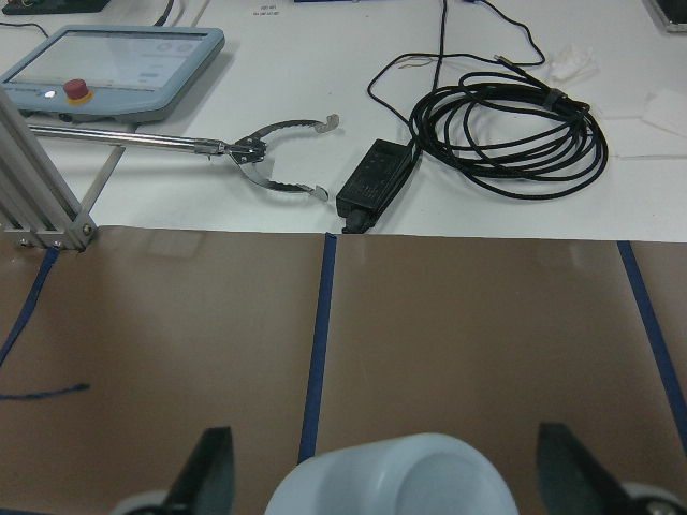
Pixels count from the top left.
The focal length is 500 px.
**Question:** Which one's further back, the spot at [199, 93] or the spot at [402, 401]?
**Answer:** the spot at [199, 93]

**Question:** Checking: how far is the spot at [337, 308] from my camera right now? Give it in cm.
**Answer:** roughly 38.3 centimeters

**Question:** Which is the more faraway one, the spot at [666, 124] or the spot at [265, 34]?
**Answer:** the spot at [265, 34]

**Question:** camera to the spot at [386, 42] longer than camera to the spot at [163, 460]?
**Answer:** yep

